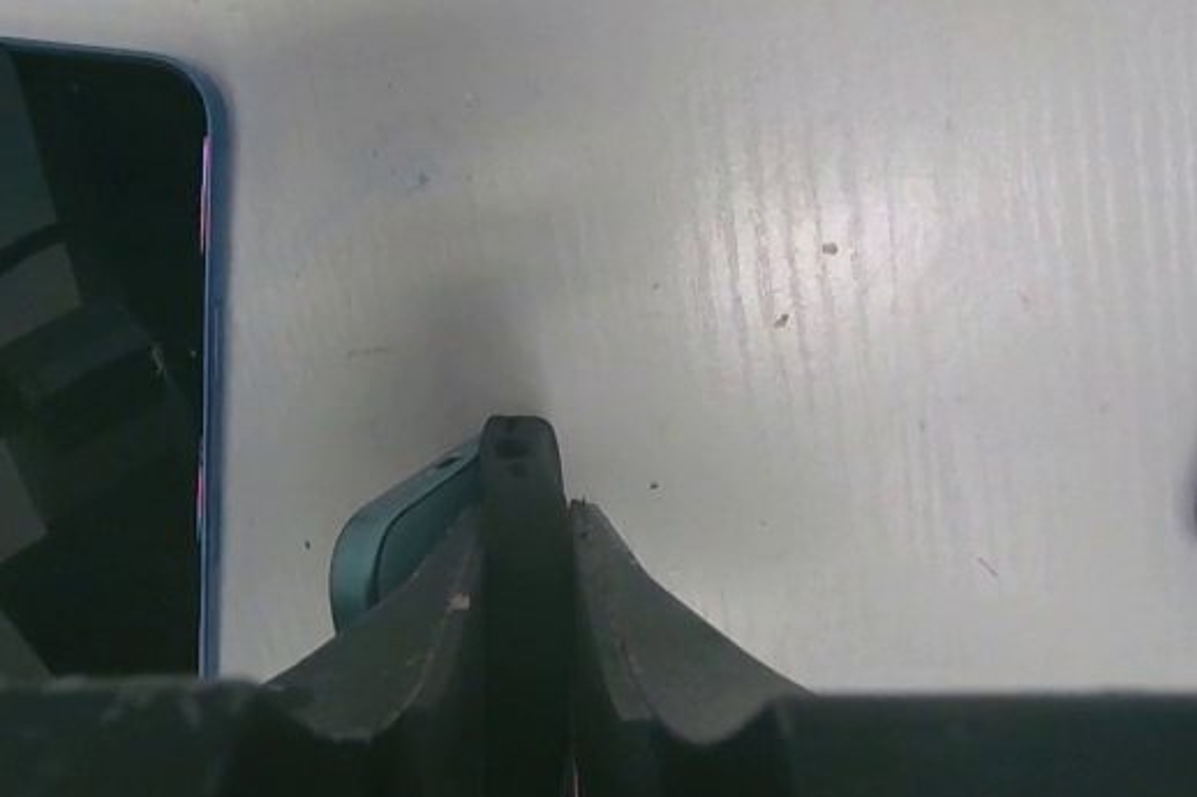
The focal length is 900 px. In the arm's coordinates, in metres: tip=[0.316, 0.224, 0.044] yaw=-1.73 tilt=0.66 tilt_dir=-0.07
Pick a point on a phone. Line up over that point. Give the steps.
Phone: pixel (45, 169)
Going straight down, the gripper lands at: (530, 525)
Gap right in the image ≈ -0.098 m
Gap up in the image ≈ 0.059 m
Image right, in the arm's axes = (cos(yaw), sin(yaw)) = (cos(-1.73), sin(-1.73)) = (-0.159, -0.987)
Image up, in the arm's axes = (-sin(yaw), cos(yaw)) = (0.987, -0.159)
Move = gap right · image right + gap up · image up = -0.098 · (-0.159, -0.987) + 0.059 · (0.987, -0.159) = (0.074, 0.087) m
New position = tip + move = (0.316, 0.224) + (0.074, 0.087) = (0.390, 0.311) m
Distance to move = √(0.074² + 0.087²) = 0.114 m
Already lined up (within 0.02 m)? 0.114 ≥ 0.02, so no
